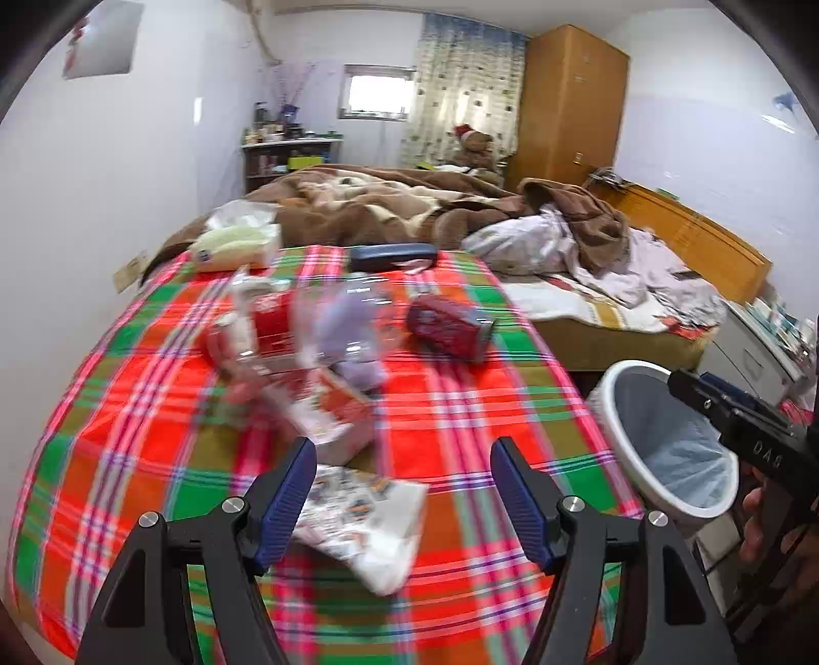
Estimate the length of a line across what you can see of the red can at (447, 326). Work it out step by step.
Actual size ~ 8.7 cm
Edges: (407, 312), (490, 342)
Size in pixels = sqrt((490 - 407)**2 + (342 - 312)**2) = 88 px
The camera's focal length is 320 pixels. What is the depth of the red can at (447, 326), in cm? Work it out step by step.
Depth = focal length * actual size / size in pixels = 320 * 8.7 / 88 = 31.6 cm
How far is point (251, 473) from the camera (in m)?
0.193
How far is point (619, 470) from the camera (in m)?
0.221
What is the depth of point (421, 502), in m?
0.174
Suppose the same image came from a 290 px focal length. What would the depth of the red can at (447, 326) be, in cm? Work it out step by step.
Depth = focal length * actual size / size in pixels = 290 * 8.7 / 88 = 28.7 cm
